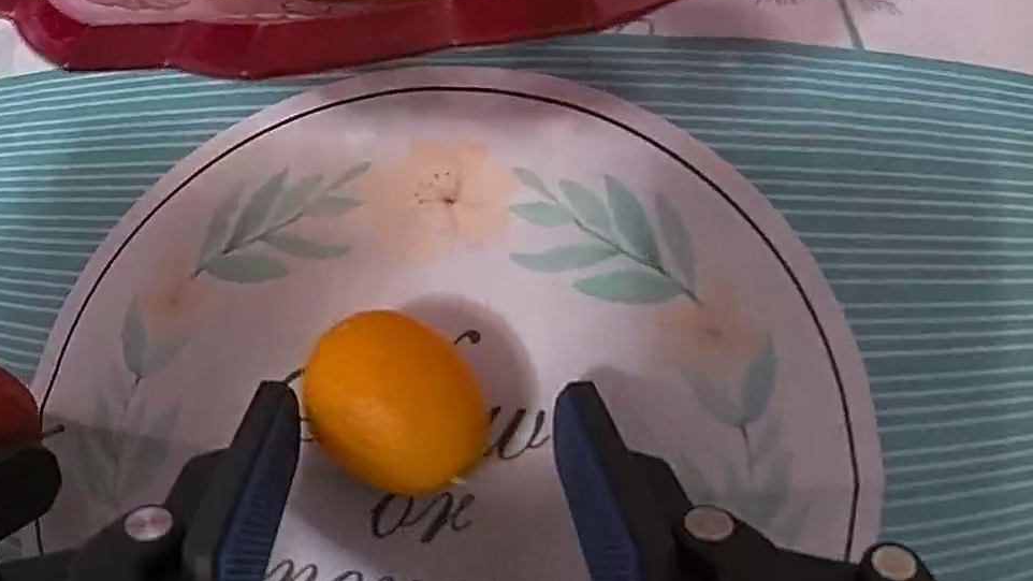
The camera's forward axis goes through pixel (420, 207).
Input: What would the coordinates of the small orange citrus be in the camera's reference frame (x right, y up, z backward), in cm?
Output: (-0.5, -3.0, -11.0)
